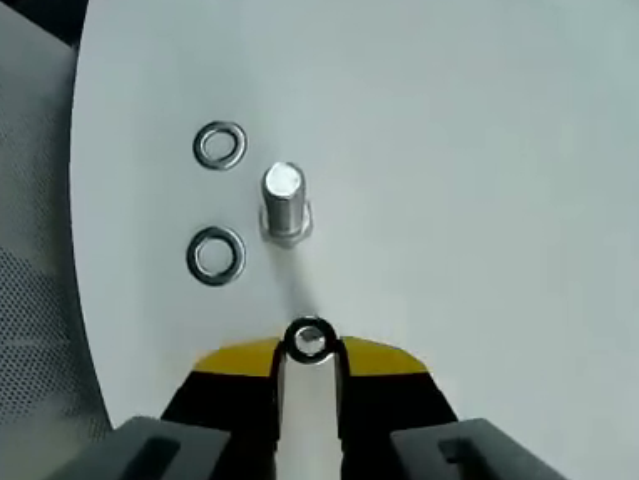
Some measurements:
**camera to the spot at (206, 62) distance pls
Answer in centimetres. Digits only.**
23.9

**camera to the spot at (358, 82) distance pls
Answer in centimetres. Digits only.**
24.3

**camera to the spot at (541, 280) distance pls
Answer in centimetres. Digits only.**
21.8

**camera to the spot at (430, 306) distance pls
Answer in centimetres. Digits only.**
20.9

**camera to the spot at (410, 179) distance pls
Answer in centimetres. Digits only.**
22.8

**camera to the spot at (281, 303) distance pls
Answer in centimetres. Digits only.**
20.3

